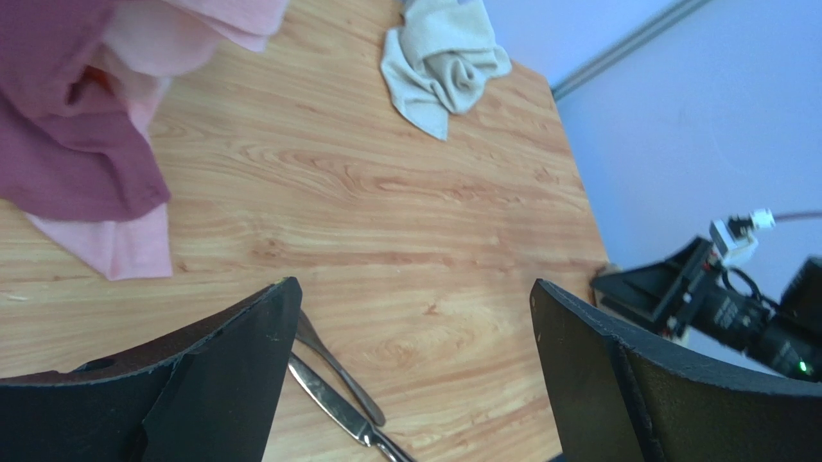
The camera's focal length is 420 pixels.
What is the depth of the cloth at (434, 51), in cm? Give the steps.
Real span ≈ 15.8 cm
Edges: (405, 23), (481, 95)
Span in pixels = sqrt((481 - 405)^2 + (95 - 23)^2) = 105 px
Distance from the camera = focal length * real span / span in pixels = 420 * 15.8 / 105 = 63.2 cm
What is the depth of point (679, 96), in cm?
81.1
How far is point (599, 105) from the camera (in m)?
0.927
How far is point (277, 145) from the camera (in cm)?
41.7
